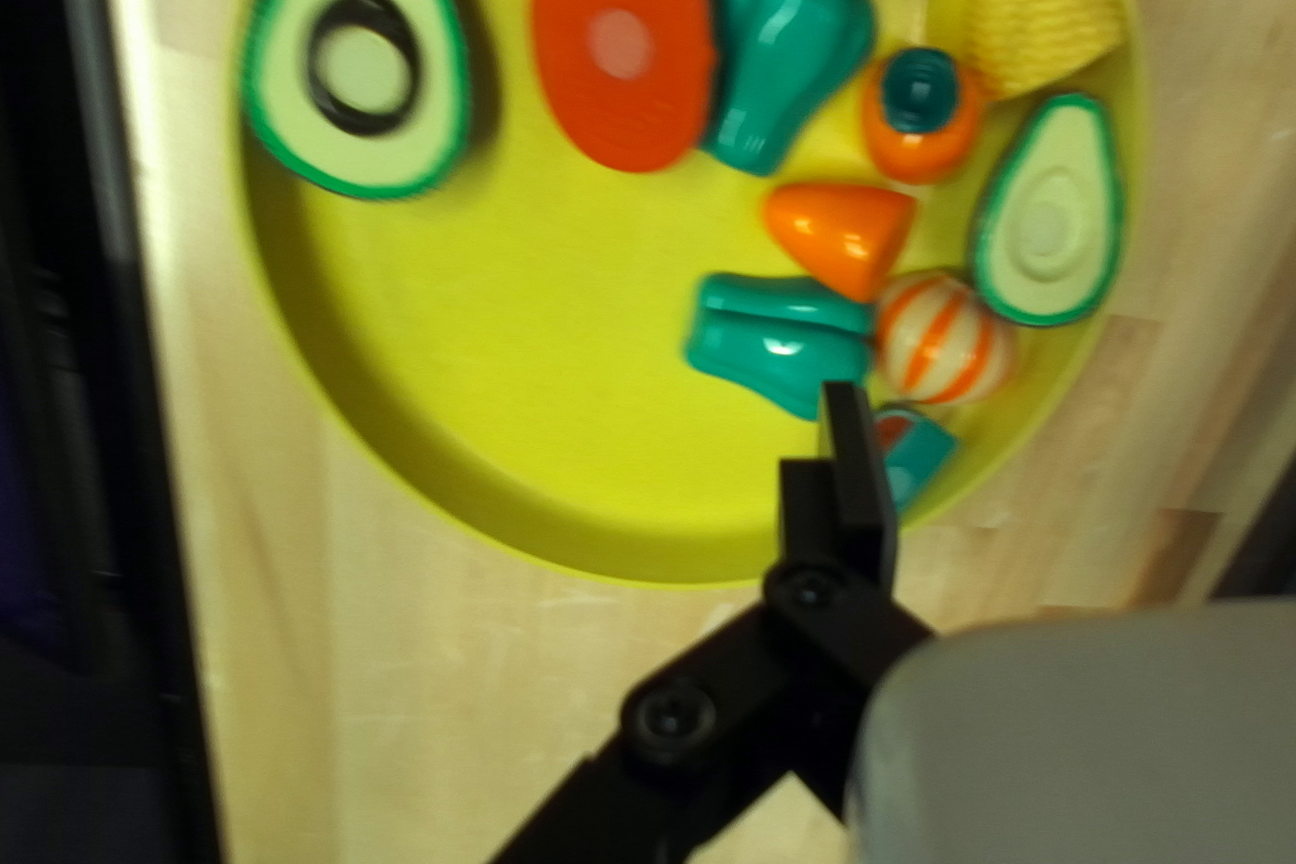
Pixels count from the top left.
Is the striped ball located at (945,336) more than 20 millimetres in width? Answer yes or no. Yes
